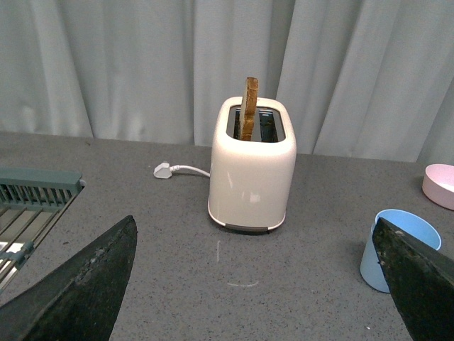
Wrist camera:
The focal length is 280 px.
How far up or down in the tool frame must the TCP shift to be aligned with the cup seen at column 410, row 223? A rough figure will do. Down 8 inches
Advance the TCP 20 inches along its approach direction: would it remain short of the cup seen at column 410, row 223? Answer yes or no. No
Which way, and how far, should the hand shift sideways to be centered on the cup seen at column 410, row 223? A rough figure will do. Right 10 inches
